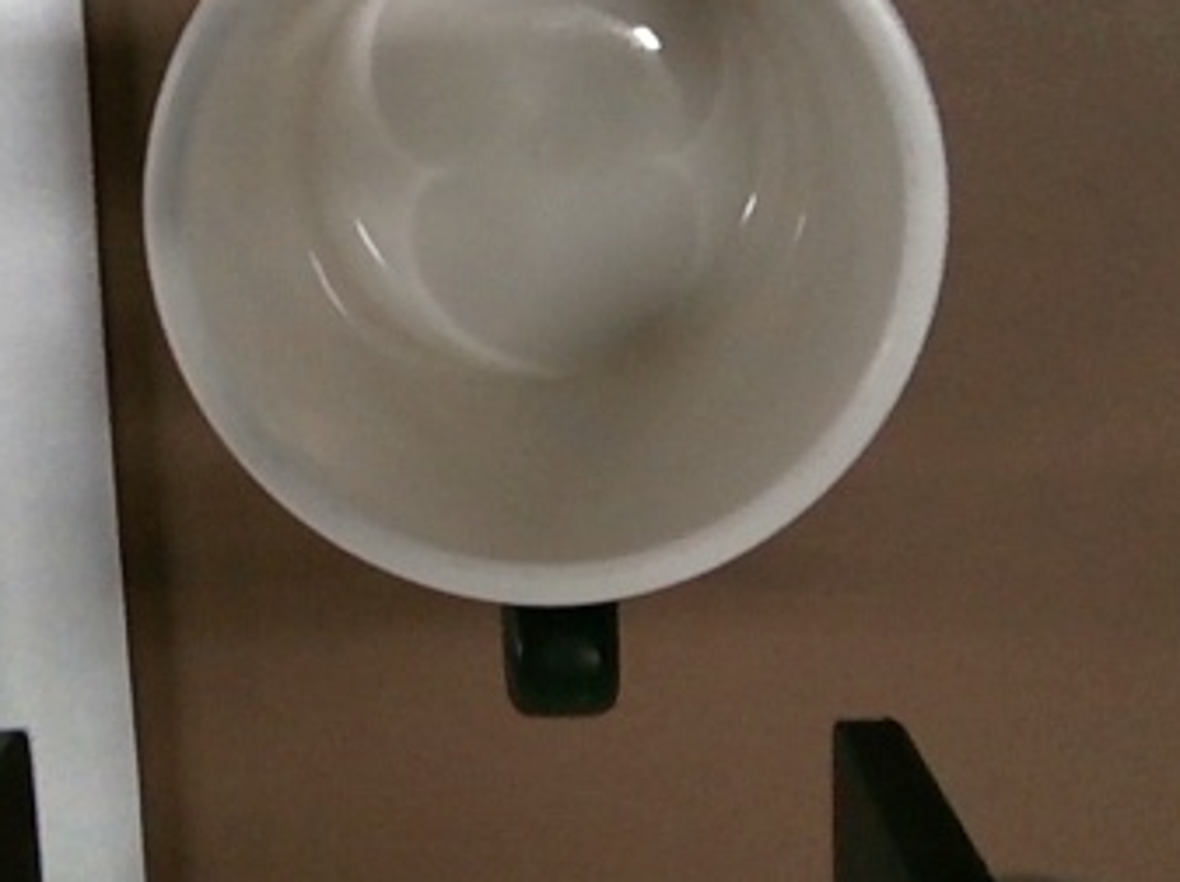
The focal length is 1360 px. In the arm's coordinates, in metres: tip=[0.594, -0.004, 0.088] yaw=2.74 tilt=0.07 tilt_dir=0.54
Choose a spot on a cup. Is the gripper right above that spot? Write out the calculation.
Cup: pixel (544, 155)
Going straight down, the gripper lands at: (486, 479)
Error right in the image: about 0.012 m
Error up in the image: about 0.062 m
Image right, in the arm's axes = (cos(yaw), sin(yaw)) = (cos(2.74), sin(2.74)) = (-0.920, 0.391)
Image up, in the arm's axes = (-sin(yaw), cos(yaw)) = (-0.391, -0.920)
Move = error right * image right + error up * image up = 0.012 * (-0.920, 0.391) + 0.062 * (-0.391, -0.920) = (-0.035, -0.052) m
Target = tip + move = (0.594, -0.004) + (-0.035, -0.052) = (0.559, -0.056) m
Length of the move = sqrt((-0.035)^2 + (-0.052)^2) = 0.063 m
Lined up (within 0.02 m)? 0.063 >= 0.02, so no
